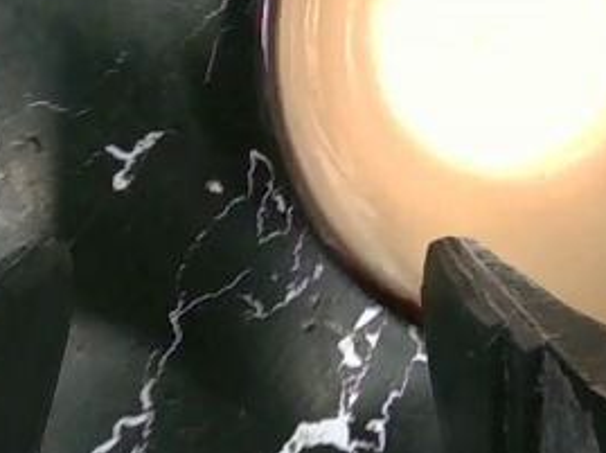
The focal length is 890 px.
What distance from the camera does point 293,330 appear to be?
212 mm

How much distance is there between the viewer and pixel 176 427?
0.702 feet

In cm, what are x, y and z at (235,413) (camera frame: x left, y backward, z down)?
(1.6, -21.5, 4.4)

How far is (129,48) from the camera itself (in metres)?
0.19

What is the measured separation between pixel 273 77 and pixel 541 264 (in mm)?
69

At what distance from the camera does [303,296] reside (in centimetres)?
21.0

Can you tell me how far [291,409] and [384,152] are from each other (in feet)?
0.23

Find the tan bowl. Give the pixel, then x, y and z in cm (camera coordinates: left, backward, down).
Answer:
[586,10], at (-6.0, -18.5, -4.6)

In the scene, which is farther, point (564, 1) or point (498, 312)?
point (564, 1)

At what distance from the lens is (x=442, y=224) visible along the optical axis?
0.582 feet

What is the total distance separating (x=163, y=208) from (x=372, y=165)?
5.4cm

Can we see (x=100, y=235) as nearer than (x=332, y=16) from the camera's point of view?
No

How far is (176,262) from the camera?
205 millimetres

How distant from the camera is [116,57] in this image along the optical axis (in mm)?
192

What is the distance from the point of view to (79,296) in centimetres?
20.4

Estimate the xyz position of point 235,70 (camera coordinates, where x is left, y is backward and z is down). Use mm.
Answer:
(15, -196, -35)

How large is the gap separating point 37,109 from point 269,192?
55mm

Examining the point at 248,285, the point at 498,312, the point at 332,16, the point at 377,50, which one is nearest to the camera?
the point at 498,312
